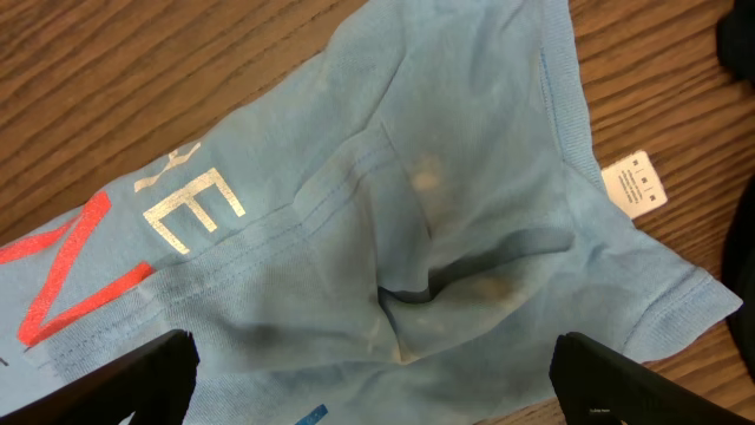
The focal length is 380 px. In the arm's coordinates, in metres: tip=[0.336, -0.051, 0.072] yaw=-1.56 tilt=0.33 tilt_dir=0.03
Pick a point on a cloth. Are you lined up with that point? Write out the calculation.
Cloth: pixel (375, 241)
Spot straight below the gripper: (375, 281)
Error right in the picture ≈ 0.000 m
Error up in the picture ≈ 0.016 m
Picture right, in the arm's axes = (cos(yaw), sin(yaw)) = (cos(-1.56), sin(-1.56)) = (0.011, -1.000)
Picture up, in the arm's axes = (-sin(yaw), cos(yaw)) = (1.000, 0.011)
Move = error right * picture right + error up * picture up = 0.000 * (0.011, -1.000) + 0.016 * (1.000, 0.011) = (0.016, 0.000) m
Target = tip + move = (0.336, -0.051) + (0.016, 0.000) = (0.352, -0.051) m
Distance to move = sqrt(0.016^2 + 0.000^2) = 0.016 m
Lined up (within 0.02 m)? 0.016 < 0.02, so yes
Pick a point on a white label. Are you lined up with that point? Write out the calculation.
White label: pixel (630, 176)
Spot straight below the gripper: (375, 281)
Error right in the picture ≈ 0.113 m
Error up in the picture ≈ 0.042 m
Picture right, in the arm's axes = (cos(yaw), sin(yaw)) = (cos(-1.56), sin(-1.56)) = (0.011, -1.000)
Picture up, in the arm's axes = (-sin(yaw), cos(yaw)) = (1.000, 0.011)
Move = error right * picture right + error up * picture up = 0.113 * (0.011, -1.000) + 0.042 * (1.000, 0.011) = (0.043, -0.113) m
Target = tip + move = (0.336, -0.051) + (0.043, -0.113) = (0.379, -0.164) m
Distance to move = sqrt(0.043^2 + (-0.113)^2) = 0.121 m
Lined up (within 0.02 m)? 0.121 >= 0.02, so no
